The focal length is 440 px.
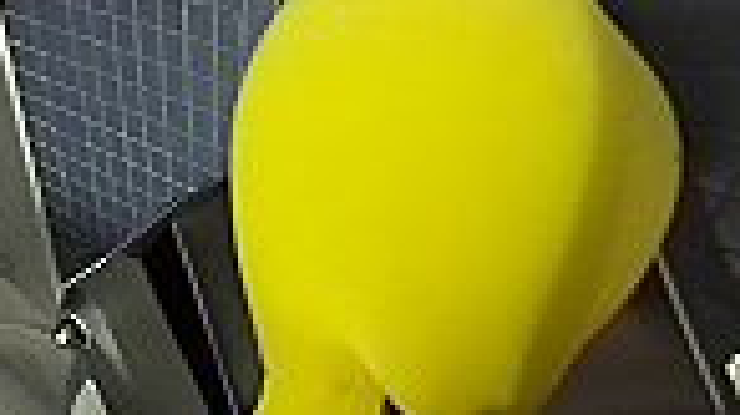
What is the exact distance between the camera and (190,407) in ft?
1.527

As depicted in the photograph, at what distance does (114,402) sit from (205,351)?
197 mm

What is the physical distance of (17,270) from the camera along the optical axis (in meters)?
0.970

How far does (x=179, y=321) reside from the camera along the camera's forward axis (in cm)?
44.6

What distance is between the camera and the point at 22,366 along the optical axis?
0.729m

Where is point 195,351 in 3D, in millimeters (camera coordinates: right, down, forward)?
(-180, 149, 450)

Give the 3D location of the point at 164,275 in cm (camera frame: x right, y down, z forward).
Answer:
(-21.1, 7.0, 44.8)

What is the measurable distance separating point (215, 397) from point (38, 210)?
735mm

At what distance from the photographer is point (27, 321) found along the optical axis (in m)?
0.823

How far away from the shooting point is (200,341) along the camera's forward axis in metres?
0.454

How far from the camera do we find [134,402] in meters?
0.520

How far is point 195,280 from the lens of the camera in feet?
1.463

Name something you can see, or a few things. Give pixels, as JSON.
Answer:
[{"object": "dark blue tiled floor", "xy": [124, 93]}, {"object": "bright yellow soft sponge", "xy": [448, 189]}]

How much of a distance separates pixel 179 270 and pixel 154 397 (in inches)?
6.26
